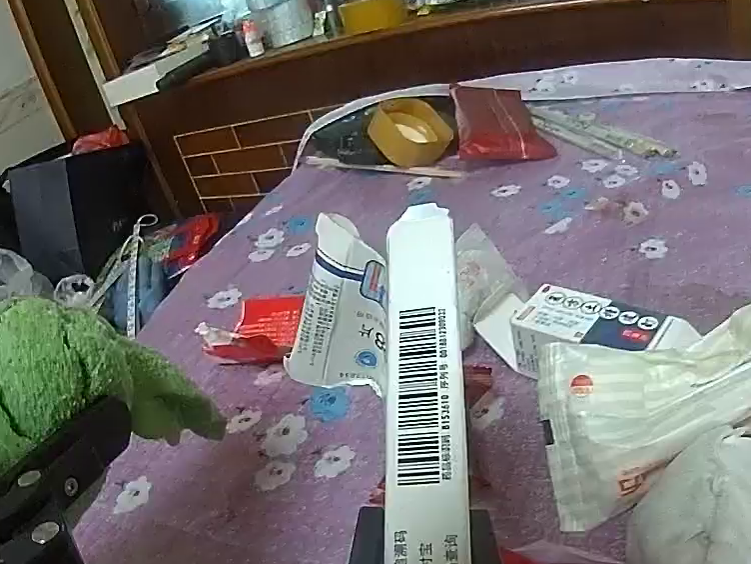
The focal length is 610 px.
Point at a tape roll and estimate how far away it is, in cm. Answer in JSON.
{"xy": [411, 131], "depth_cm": 53.4}
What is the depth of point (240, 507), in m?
0.283
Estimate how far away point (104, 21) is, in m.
1.072
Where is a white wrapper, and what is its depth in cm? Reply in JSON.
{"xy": [676, 406], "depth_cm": 21.4}
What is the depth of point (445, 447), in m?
0.108
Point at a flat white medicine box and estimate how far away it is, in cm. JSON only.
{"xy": [421, 396], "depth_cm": 11.5}
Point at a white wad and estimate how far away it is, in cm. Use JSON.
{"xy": [711, 526], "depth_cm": 16.4}
